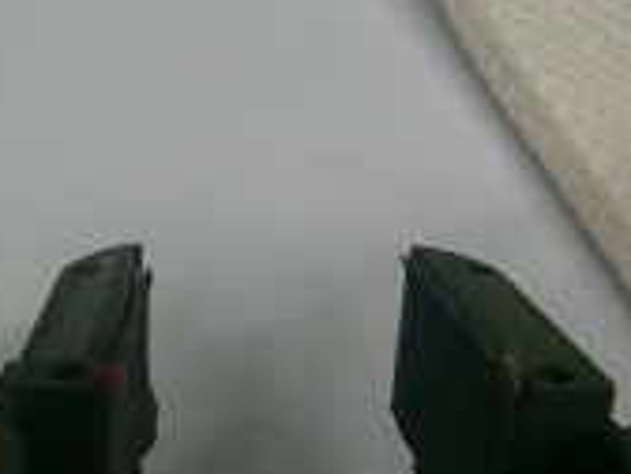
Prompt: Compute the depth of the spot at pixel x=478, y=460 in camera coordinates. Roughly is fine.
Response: 8 cm, roughly.

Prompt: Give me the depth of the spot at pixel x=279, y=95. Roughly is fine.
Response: The depth is 16 cm.

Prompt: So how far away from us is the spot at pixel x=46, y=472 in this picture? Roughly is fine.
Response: It's about 7 cm away.

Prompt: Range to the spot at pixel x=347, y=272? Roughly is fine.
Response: It's 14 cm away.

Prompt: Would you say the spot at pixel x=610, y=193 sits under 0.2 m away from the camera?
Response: yep

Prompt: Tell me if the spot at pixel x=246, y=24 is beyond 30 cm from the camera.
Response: nope

